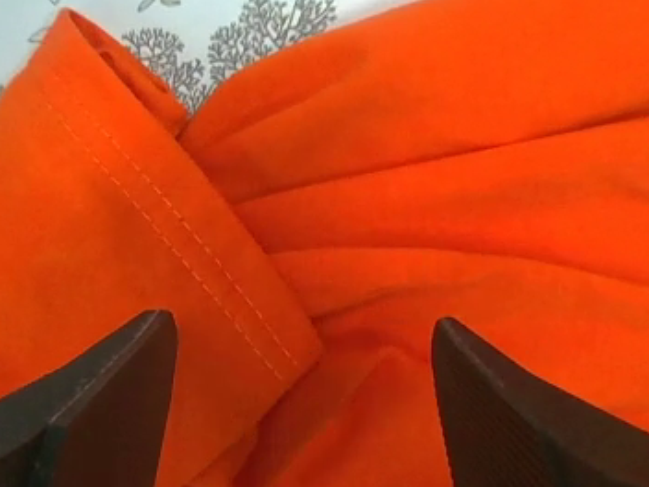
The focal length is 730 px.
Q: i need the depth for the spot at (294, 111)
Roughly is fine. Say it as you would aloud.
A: one hundred eighty-one millimetres
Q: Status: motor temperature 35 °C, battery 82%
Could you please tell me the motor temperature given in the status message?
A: 35 °C
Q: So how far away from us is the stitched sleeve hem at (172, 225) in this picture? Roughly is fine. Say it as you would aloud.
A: one hundred sixty-seven millimetres
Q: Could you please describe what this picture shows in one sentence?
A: A close view from a gripper's camera shows crumpled bright orange fabric with a double-stitched hem, lying on a pale surface printed with grey branching plant shapes, with two dark gripper fingers at the bottom.
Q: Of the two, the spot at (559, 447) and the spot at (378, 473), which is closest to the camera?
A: the spot at (559, 447)
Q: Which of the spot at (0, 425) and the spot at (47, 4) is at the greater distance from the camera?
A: the spot at (47, 4)
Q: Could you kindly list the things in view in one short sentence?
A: I can see orange fabric, a pale patterned surface and two dark gripper fingers.
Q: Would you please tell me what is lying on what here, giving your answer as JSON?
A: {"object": "orange fabric", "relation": "on", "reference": "pale patterned surface"}
